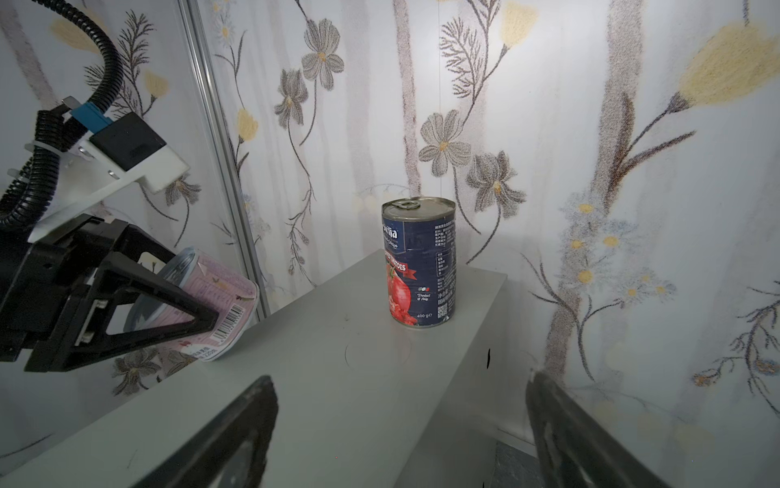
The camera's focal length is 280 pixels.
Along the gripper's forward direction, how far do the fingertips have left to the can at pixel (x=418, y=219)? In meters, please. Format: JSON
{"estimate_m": 0.159}
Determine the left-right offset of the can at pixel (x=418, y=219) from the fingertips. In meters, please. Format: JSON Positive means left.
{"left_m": -0.018}
